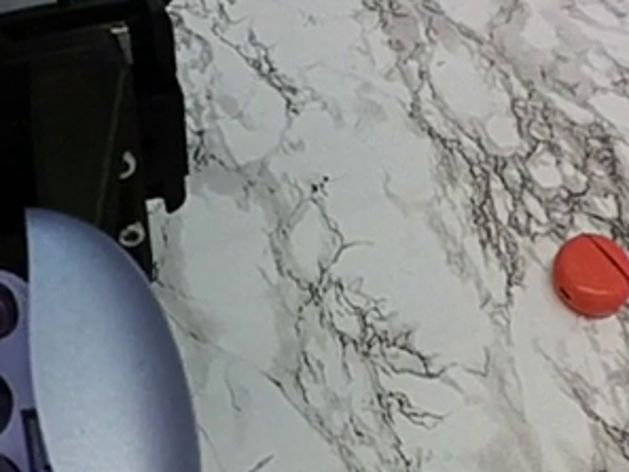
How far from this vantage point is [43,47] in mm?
144

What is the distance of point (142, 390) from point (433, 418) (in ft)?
0.97

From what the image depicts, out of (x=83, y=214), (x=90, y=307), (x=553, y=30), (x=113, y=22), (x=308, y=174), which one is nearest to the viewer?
(x=90, y=307)

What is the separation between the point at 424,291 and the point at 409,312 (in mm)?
17

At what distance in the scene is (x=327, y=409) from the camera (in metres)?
0.36

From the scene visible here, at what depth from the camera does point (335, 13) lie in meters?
0.57

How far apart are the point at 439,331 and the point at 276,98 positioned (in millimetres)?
205

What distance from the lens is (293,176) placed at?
45.9 cm

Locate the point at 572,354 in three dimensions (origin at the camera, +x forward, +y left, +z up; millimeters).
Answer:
(386, -145, -63)

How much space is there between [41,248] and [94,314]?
1.2 centimetres

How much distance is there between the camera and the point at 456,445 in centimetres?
35.4

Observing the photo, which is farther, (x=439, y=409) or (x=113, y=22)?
(x=439, y=409)

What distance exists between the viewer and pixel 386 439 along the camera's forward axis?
356mm

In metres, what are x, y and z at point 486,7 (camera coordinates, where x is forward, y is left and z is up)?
(0.576, -0.146, 0.185)

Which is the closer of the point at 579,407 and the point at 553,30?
the point at 579,407

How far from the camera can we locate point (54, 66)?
0.455 feet

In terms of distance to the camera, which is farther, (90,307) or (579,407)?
(579,407)

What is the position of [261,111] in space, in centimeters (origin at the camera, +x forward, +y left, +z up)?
(49.4, 3.5, 8.5)

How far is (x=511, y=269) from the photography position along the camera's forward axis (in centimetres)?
42.0

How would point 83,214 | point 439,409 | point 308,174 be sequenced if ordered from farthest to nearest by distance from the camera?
point 308,174
point 439,409
point 83,214

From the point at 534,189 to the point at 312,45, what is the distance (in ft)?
0.65

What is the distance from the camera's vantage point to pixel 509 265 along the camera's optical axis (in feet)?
1.38

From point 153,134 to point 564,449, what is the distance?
0.28 meters
